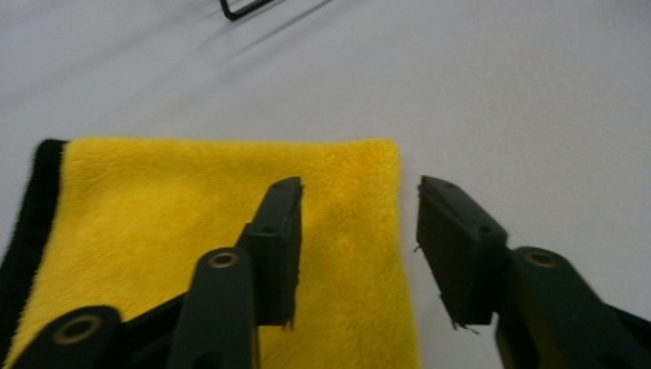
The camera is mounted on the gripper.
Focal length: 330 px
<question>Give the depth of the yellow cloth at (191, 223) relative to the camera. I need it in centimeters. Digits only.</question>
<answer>12.4</answer>
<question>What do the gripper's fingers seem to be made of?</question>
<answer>They seem to be made of dark plastic.</answer>
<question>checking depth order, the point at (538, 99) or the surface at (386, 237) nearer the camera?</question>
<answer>surface at (386, 237)</answer>
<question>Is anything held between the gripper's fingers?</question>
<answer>No, nothing appears to be held.</answer>
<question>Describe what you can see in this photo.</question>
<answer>A yellow cloth with a black strip along its left side lies on a pale grey surface. Two dark gripper fingers reach in from the bottom of the view, spread apart near the cloth's right edge. Part of a thin black object shows at the top.</answer>
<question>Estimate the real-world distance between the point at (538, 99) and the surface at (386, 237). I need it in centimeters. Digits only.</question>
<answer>13.0</answer>
